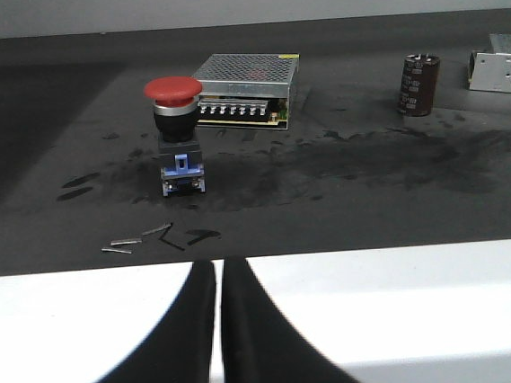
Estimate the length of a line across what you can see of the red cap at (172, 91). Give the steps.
Actual span ≈ 3.7 cm
Edge pixels: (144, 91), (200, 91)
Apparent span = 200 - 144 = 56 px
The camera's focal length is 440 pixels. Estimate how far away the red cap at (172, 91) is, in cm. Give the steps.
Distance from the camera = focal length × actual span / apparent span = 440 × 3.7 / 56 = 29.1 cm
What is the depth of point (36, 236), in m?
0.282
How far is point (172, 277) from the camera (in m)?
0.212
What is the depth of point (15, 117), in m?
0.480
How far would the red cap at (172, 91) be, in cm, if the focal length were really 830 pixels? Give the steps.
Distance from the camera = focal length × actual span / apparent span = 830 × 3.7 / 56 = 54.8 cm
